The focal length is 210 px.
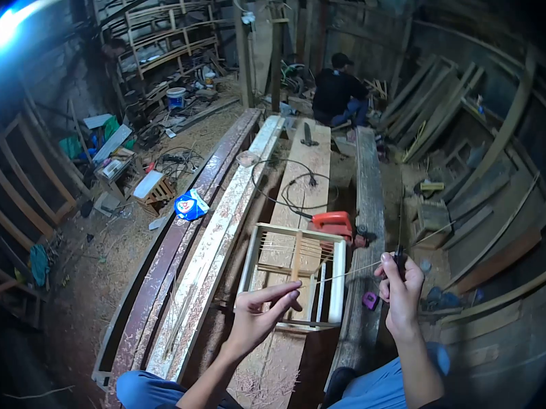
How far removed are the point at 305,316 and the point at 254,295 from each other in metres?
0.51

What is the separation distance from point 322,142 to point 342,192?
615 millimetres

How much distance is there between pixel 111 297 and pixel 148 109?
2759 millimetres

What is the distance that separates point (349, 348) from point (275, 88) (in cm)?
265.0

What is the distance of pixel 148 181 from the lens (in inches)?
58.15

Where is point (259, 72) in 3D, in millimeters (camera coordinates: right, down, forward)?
(-207, -2203, 3001)

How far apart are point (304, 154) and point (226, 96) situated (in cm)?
249.5

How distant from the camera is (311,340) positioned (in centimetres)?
97.3

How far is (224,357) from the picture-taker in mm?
245

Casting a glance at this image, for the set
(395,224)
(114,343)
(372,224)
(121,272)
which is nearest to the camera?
(114,343)

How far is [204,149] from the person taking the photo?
2242mm

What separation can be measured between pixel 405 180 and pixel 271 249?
1713mm

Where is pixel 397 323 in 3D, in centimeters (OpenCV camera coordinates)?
(18.9, 17.8, 23.6)

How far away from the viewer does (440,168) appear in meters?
1.70

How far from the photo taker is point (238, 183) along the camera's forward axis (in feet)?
3.41

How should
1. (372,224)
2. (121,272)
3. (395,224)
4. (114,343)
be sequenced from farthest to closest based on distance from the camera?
(395,224), (121,272), (372,224), (114,343)

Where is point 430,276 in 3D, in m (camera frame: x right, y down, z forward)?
(1.197, 0.534, 1.188)

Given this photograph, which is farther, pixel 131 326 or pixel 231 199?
pixel 231 199

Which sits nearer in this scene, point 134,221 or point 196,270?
point 196,270

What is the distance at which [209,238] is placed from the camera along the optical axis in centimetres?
85.1

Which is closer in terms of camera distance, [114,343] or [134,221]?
[114,343]

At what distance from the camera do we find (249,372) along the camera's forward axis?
540mm

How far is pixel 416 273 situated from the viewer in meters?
0.26
